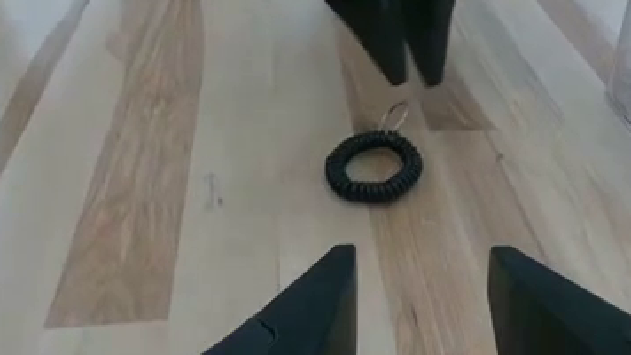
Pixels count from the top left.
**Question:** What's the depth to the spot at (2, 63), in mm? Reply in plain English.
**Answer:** The z-distance from the camera to the spot at (2, 63) is 374 millimetres.

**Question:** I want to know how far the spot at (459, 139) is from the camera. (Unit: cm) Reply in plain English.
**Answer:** The camera sees the spot at (459, 139) at a depth of 31.9 centimetres.

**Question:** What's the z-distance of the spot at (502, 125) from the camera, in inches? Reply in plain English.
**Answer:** The depth of the spot at (502, 125) is 13.0 inches.

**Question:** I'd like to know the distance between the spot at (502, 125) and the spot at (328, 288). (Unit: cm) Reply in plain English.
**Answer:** Straight-line distance, the spot at (502, 125) to the spot at (328, 288): 27.1 centimetres.

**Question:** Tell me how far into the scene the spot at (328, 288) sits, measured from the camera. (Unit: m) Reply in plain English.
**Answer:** Measured from the camera, the spot at (328, 288) is 0.086 metres away.

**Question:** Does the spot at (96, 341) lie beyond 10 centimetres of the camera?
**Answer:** yep

